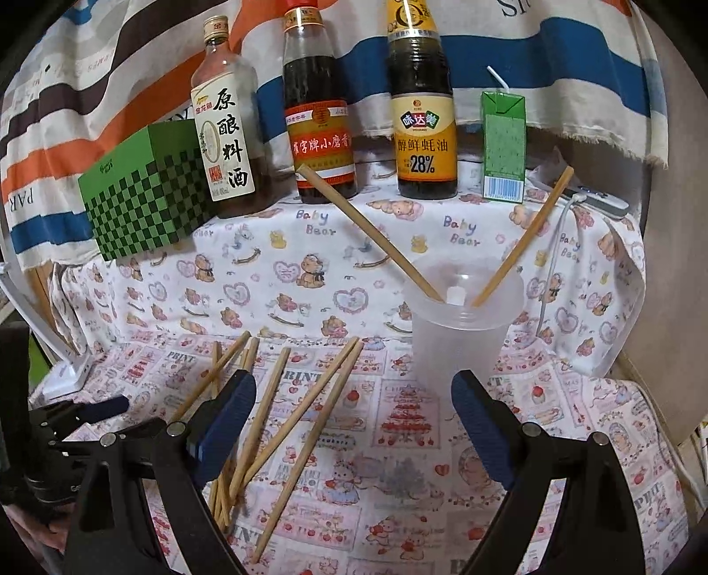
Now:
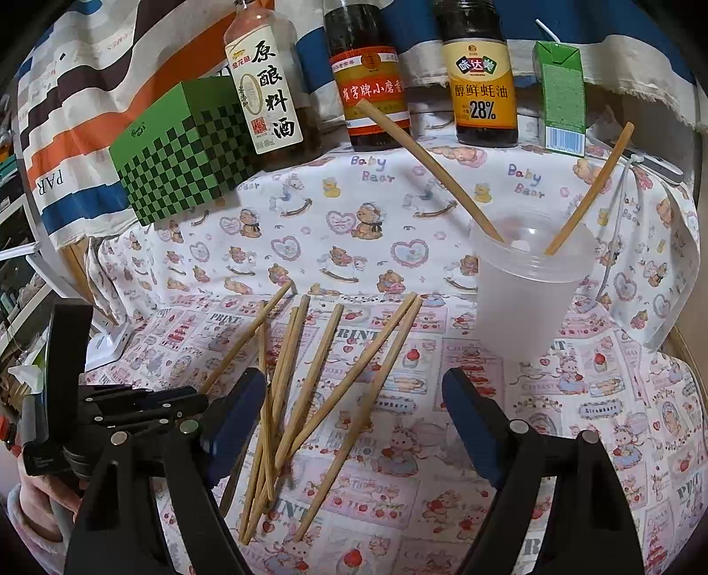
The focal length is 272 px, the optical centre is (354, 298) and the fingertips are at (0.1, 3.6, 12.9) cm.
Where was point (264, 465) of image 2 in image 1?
[220, 495]
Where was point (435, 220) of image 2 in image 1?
[374, 270]
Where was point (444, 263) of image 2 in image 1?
[383, 309]
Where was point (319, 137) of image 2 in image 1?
[272, 185]
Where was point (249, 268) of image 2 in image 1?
[203, 310]
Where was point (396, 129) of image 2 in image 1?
[333, 194]
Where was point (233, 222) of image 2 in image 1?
[189, 266]
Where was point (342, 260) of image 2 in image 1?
[288, 306]
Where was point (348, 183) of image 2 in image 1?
[293, 235]
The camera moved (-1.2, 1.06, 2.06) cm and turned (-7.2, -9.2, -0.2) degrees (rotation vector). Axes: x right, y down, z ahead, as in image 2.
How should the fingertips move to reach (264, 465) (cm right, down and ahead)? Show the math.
Same point in image 1: (220, 495)
Lens distortion: too large to triangulate
Depth by eye ~ 15.6 cm
Right of the camera ~ -6.3 cm
Down from the camera ~ 11.7 cm
From the fingertips = (right, down, depth) - fingertips = (-6.3, 11.7, 15.6) - (0.1, 3.6, 12.9) = (-6.4, 8.1, 2.7) cm
Between the fingers? no
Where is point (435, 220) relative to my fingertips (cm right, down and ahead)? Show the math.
Same point in image 1: (374, 270)
Lens distortion: too large to triangulate
Depth by eye ~ 22.6 cm
Right of the camera ~ 7.1 cm
Down from the camera ~ -6.9 cm
From the fingertips = (right, down, depth) - fingertips = (7.1, -6.9, 22.6) - (0.1, 3.6, 12.9) = (7.0, -10.5, 9.7) cm
Between the fingers? no
